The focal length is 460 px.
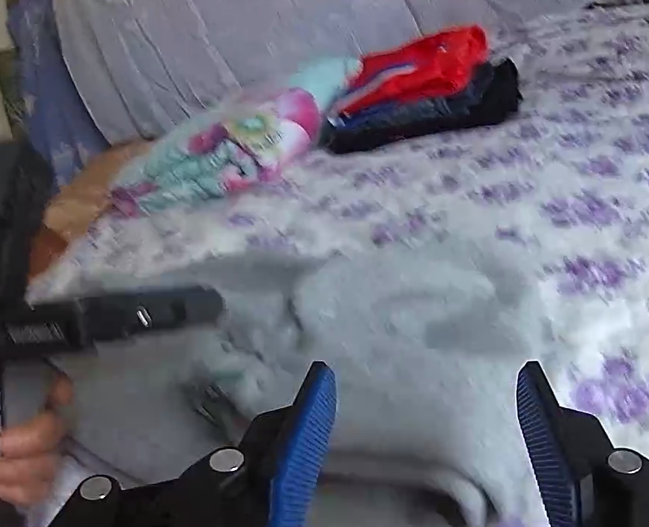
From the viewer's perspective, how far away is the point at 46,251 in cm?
80.4

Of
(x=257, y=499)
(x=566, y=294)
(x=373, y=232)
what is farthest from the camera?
(x=373, y=232)

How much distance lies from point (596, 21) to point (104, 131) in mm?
1363

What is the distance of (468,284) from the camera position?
0.827ft

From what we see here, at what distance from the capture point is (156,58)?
3.646ft

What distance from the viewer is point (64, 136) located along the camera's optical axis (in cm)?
149.2

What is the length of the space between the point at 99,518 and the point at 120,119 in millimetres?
1427

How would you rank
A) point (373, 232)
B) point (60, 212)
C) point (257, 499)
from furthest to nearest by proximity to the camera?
1. point (60, 212)
2. point (373, 232)
3. point (257, 499)

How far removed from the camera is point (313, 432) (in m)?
0.10

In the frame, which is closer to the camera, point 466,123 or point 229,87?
point 466,123

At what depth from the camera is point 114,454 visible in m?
0.26

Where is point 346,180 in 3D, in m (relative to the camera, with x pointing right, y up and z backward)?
(0.028, 0.109, -0.600)

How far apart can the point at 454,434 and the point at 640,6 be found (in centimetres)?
82.9

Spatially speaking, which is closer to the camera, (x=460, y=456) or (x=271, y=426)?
(x=271, y=426)

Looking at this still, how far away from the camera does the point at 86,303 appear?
177 millimetres

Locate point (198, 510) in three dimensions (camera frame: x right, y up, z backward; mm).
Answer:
(-23, -41, -68)

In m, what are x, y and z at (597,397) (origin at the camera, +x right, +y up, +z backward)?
(0.124, -0.064, -0.180)

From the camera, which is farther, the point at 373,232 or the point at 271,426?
the point at 373,232

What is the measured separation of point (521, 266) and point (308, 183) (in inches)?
16.91

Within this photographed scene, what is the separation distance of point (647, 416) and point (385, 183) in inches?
16.61

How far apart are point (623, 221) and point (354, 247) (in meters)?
0.24

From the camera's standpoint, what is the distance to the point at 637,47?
0.55 metres

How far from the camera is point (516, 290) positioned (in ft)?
0.79
